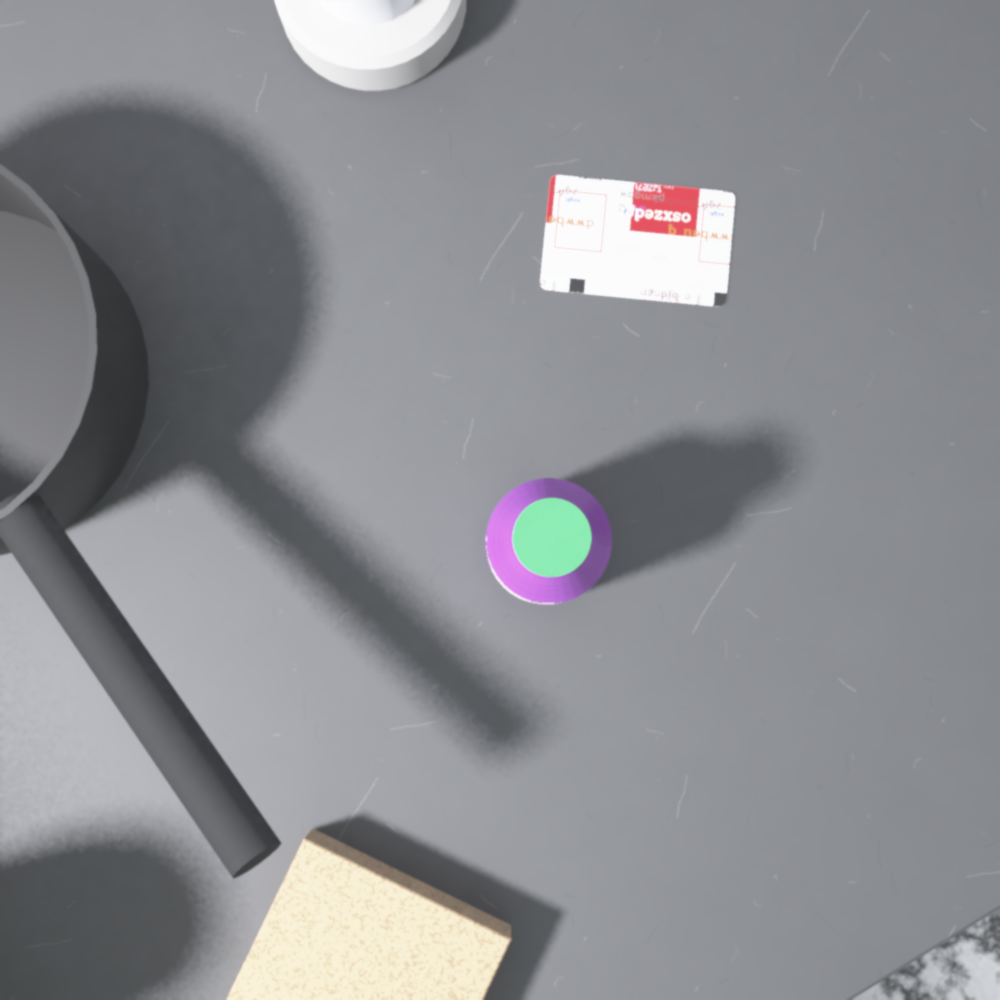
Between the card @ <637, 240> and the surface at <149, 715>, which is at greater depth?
the card @ <637, 240>
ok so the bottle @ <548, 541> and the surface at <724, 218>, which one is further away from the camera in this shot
the surface at <724, 218>
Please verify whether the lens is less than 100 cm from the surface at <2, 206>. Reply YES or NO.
YES
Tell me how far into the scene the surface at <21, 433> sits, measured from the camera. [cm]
65.6 cm
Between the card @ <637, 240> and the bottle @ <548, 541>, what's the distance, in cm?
18.2 cm
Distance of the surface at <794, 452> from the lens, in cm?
66.0 cm
